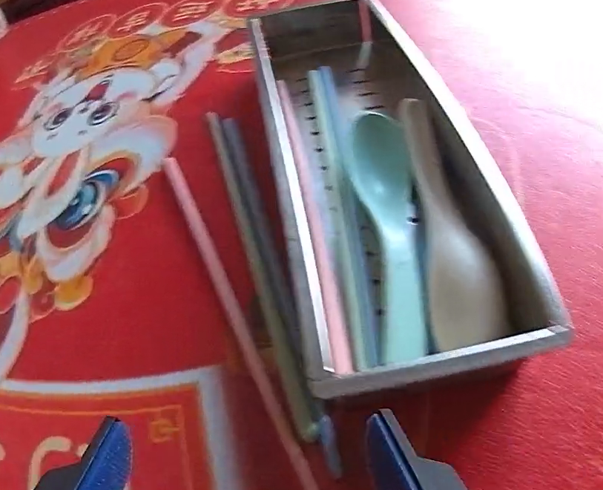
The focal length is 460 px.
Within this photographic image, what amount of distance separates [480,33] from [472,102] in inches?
4.21

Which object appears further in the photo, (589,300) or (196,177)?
(196,177)

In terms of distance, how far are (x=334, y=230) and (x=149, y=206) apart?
0.113 metres

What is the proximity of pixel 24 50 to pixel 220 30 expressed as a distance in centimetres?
32.0

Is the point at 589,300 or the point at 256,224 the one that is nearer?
the point at 589,300

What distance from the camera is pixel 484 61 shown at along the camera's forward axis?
1.009 ft

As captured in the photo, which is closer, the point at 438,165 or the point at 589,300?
the point at 589,300

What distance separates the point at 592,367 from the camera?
17.0 cm

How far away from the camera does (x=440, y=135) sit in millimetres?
230

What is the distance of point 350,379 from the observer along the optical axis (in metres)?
0.143

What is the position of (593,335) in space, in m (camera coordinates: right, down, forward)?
(0.136, 0.035, 0.178)

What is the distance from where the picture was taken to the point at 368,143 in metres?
0.242

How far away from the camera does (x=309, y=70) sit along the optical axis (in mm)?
322

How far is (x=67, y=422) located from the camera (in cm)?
18.8

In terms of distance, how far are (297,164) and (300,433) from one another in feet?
0.474

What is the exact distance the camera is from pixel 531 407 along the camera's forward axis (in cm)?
16.5

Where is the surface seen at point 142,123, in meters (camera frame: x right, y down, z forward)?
(-0.115, -0.093, 0.319)

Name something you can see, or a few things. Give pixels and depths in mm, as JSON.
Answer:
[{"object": "mint spoon", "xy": [389, 237], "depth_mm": 199}, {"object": "cream spoon", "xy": [455, 252], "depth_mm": 185}]
